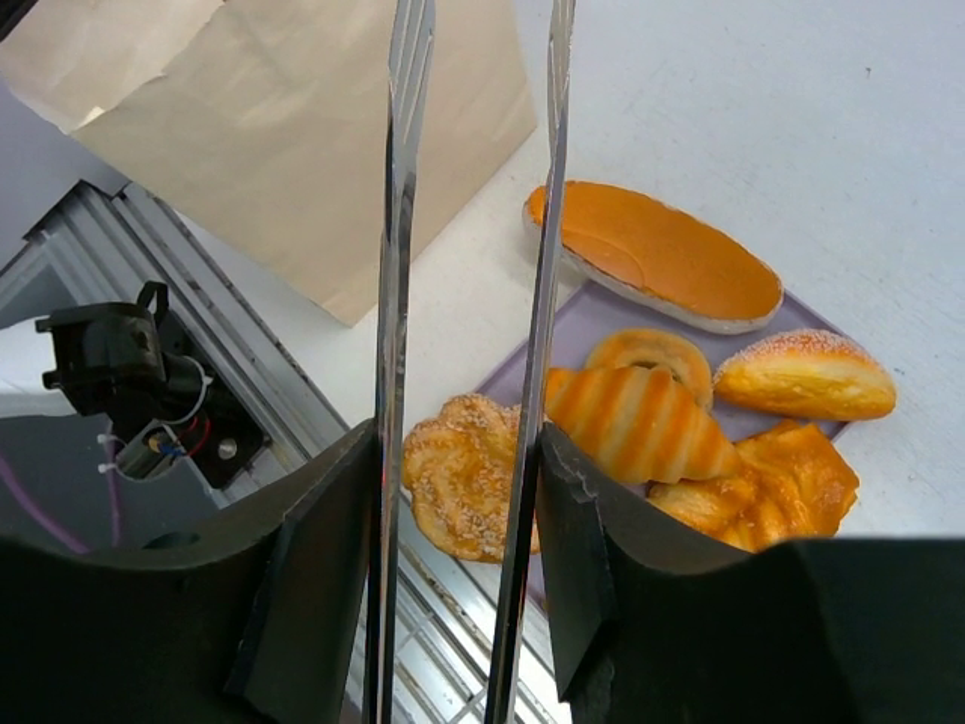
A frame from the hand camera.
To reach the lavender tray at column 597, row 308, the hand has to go right.
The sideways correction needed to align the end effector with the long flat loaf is 5.2 inches to the right.
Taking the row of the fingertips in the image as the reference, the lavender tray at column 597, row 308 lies above it.
